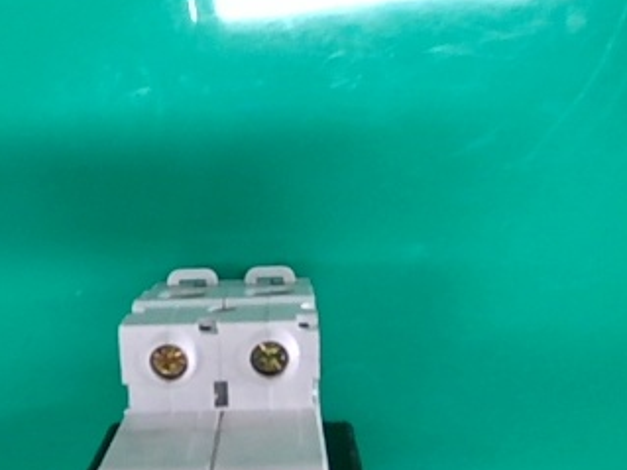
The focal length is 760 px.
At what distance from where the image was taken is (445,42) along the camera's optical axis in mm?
167

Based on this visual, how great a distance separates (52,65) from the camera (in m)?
0.164

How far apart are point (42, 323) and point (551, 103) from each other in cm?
12.7

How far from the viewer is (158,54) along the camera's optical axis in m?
0.165

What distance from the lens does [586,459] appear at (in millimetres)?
189

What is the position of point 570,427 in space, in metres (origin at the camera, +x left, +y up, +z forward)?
(-0.061, -0.046, 0.188)

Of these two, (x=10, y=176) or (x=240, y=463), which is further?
(x=10, y=176)

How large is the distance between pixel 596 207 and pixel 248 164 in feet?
0.263

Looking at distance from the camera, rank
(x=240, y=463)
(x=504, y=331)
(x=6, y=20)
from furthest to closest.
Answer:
(x=504, y=331) → (x=6, y=20) → (x=240, y=463)

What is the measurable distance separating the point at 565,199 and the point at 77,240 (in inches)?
4.41

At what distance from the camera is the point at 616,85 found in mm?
171

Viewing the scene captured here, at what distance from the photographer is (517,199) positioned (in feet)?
0.576

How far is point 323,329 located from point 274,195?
3.4 centimetres

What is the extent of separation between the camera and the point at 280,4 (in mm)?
164

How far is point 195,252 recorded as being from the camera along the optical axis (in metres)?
0.175

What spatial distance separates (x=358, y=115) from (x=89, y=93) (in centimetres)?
6.0

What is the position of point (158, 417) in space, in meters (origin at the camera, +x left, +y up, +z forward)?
(0.028, -0.032, 0.136)

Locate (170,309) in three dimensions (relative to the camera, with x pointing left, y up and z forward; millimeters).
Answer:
(28, -14, 146)

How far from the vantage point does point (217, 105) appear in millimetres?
168

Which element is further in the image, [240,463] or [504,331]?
[504,331]

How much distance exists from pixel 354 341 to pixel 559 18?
8.6 centimetres

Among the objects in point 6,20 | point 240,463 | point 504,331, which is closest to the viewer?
point 240,463
